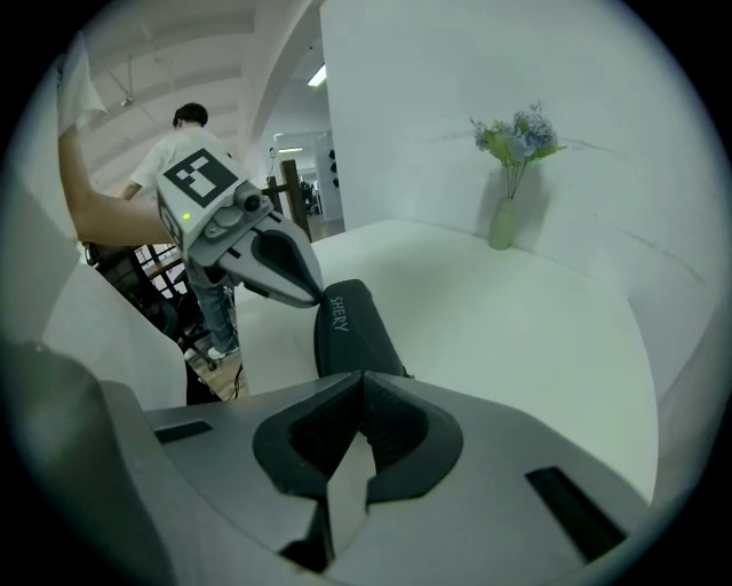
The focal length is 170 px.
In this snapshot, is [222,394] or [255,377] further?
[222,394]

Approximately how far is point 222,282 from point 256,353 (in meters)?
0.098

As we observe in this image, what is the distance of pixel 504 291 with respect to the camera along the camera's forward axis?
24.2 centimetres

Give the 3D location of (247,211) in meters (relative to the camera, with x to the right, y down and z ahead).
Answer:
(-0.112, -0.075, 0.138)

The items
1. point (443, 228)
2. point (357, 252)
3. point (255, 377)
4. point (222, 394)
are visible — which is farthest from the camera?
point (222, 394)

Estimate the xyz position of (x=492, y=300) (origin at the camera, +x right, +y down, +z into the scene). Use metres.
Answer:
(0.195, 0.017, 0.229)

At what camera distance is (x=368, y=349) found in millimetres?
126

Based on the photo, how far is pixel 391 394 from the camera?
0.081m

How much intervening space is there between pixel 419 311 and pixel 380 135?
0.701 m

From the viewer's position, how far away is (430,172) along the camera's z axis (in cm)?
47.0

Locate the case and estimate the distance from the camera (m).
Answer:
(348, 331), 0.135 m

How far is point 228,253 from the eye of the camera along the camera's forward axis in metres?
0.132

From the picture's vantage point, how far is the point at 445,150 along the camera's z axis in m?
0.398

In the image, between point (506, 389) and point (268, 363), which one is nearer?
point (506, 389)

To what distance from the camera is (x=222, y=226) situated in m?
0.122

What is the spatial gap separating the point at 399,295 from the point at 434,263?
0.128m

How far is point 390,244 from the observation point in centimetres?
44.6

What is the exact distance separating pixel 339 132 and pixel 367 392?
1.063 m
